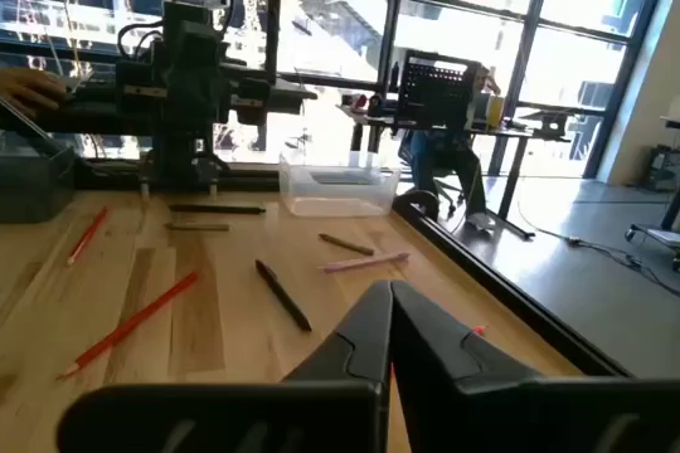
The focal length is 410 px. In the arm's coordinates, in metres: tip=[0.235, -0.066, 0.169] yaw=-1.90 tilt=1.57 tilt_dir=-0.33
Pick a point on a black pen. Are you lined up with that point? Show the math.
Black pen: pixel (265, 271)
Where the gripper would land if it went straight down: below the image
Gap right in the image ≈ -0.094 m
Gap up in the image ≈ 0.333 m
Image right, in the arm's axes = (cos(yaw), sin(yaw)) = (cos(-1.90), sin(-1.90)) = (-0.323, -0.946)
Image up, in the arm's axes = (-sin(yaw), cos(yaw)) = (0.946, -0.323)
Move = gap right × image right + gap up × image up = -0.094 × (-0.323, -0.946) + 0.333 × (0.946, -0.323) = (0.345, -0.019) m
New position = tip + move = (0.235, -0.066) + (0.345, -0.019) = (0.580, -0.085) m
Length of the move = √(0.345² + (-0.019)²) = 0.346 m
Lined up (within 0.02 m)? 0.346 ≥ 0.02, so no
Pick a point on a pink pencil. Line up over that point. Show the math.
Pink pencil: pixel (357, 263)
Where the gripper would land if it went straight down: below the image
Gap right in the image ≈ 0.016 m
Gap up in the image ≈ 0.384 m
Image right, in the arm's axes = (cos(yaw), sin(yaw)) = (cos(-1.90), sin(-1.90)) = (-0.323, -0.946)
Image up, in the arm's axes = (-sin(yaw), cos(yaw)) = (0.946, -0.323)
Move = gap right × image right + gap up × image up = 0.016 × (-0.323, -0.946) + 0.384 × (0.946, -0.323) = (0.358, -0.139) m
New position = tip + move = (0.235, -0.066) + (0.358, -0.139) = (0.593, -0.205) m
Length of the move = √(0.358² + (-0.139)²) = 0.384 m
Already lined up (within 0.02 m)? 0.384 ≥ 0.02, so no
